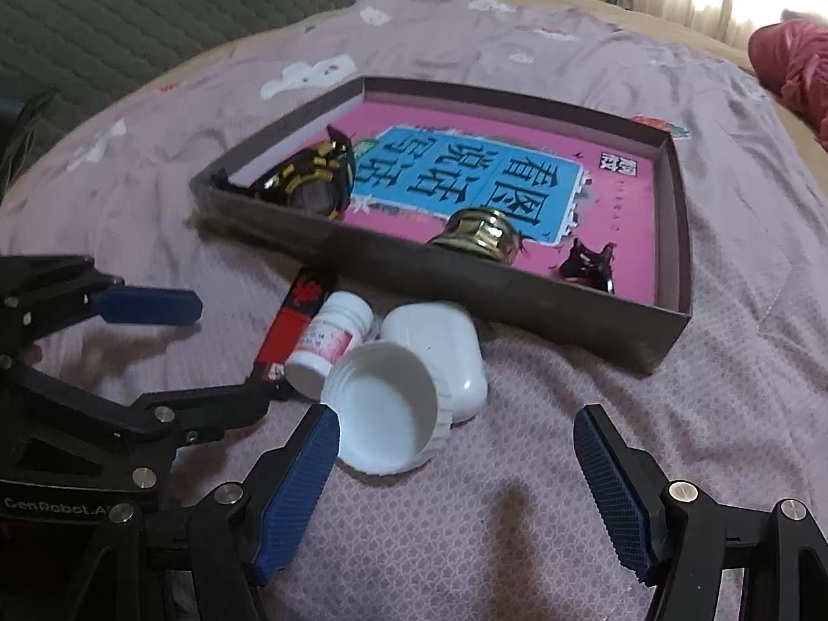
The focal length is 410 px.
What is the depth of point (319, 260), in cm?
21.2
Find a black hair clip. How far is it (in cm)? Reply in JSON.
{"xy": [589, 263], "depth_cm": 19.1}
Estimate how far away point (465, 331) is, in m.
0.18
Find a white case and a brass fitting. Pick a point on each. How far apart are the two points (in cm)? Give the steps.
White case: at (440, 348), depth ≈ 17.1 cm
Brass fitting: at (483, 231), depth ≈ 17.7 cm
Gap in the image plane ≈ 5.4 cm
Depth gap = 17.7 − 17.1 = 0.6 cm
Straight-line distance = √(gap in the image plane² + depth gap²) = √(5.4² + 0.6²) = 5.4 cm
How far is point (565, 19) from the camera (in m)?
0.72
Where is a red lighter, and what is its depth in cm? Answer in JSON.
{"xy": [292, 323], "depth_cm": 18.7}
